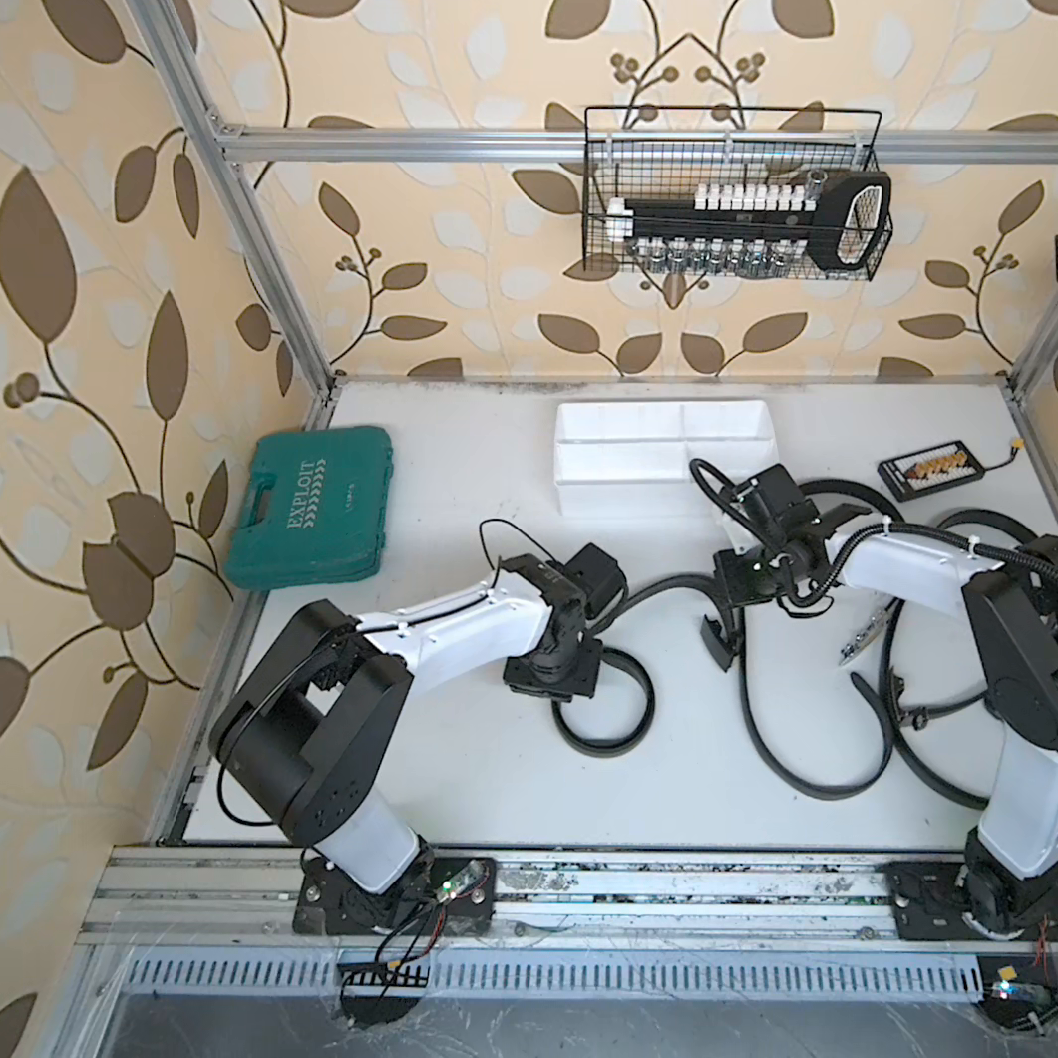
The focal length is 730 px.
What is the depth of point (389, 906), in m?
0.654
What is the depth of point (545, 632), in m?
0.638
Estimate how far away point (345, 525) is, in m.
1.005
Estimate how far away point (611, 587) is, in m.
0.757
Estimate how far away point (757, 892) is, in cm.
76.6
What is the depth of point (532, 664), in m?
0.750
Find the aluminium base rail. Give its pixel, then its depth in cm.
(549, 904), 76.5 cm
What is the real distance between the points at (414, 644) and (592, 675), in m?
0.334
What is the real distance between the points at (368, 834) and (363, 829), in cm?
1.5
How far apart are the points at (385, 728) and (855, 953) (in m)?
0.560
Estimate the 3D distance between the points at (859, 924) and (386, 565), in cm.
71.5
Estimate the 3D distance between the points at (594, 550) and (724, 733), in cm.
29.7
